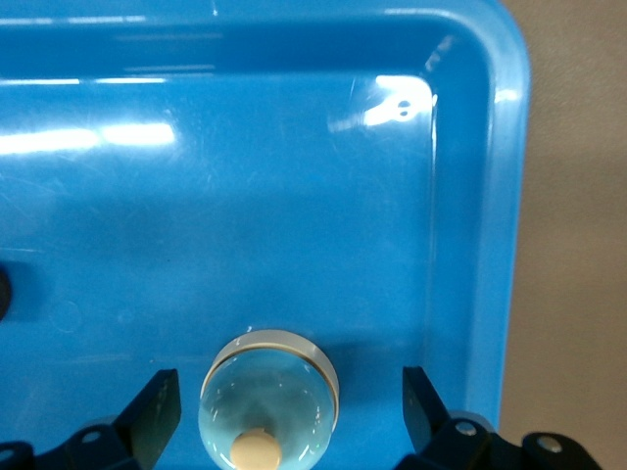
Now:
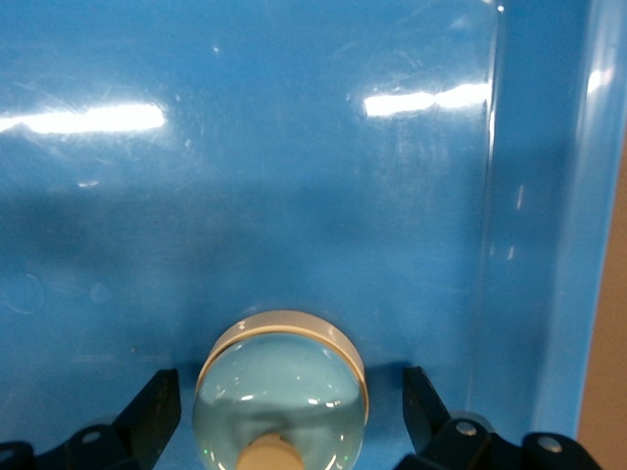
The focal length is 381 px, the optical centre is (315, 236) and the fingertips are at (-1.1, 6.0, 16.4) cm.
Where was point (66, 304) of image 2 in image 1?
[99, 324]
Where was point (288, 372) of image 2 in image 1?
[272, 379]
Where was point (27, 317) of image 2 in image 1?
[69, 336]
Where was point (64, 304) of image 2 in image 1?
[97, 324]
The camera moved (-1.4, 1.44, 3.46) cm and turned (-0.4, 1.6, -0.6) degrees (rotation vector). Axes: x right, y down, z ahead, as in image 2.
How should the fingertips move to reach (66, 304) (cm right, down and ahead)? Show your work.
Same point in image 1: (99, 324)
Lens distortion: small, but the shift is too small to rely on once the turn is undone
Estimated depth ≈ 14.4 cm
Right of the camera ≈ -9.6 cm
Down from the camera ≈ 2.6 cm
From the fingertips = (right, down, depth) - fingertips = (-9.6, 2.6, 14.4) - (-1.1, 6.0, 16.4) = (-8.5, -3.4, -2.0) cm
Between the fingers? no
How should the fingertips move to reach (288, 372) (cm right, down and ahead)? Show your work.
Same point in image 1: (272, 379)
Lens distortion: small
Corrected for the turn = (272, 379) rotated by (0.4, -1.6, 0.6) degrees = (260, 376)
Disparity in x = 260 - 288 = -28 px
Pixels from centre = 260 - 315 = -55 px
Depth = (focal length * move right - pixels from centre * move ahead) / disparity = (381 * (-1.4) - (-55) * 3.46) / (-28) = (-533.4 - (-190.3)) / (-28) = -343.1 / (-28) = 12.3 cm
Right of the camera = (x - centre x) * depth / focal length = (288 - 315) * 12.3 / 381 = -0.9 cm
Down from the camera = (y - centre y) * depth / focal length = (372 - 236) * 12.3 / 381 = 4.4 cm
From the fingertips = (right, down, depth) - fingertips = (-0.9, 4.4, 12.3) - (-1.1, 6.0, 16.4) = (0.2, -1.6, -4.1) cm
Between the fingers? no
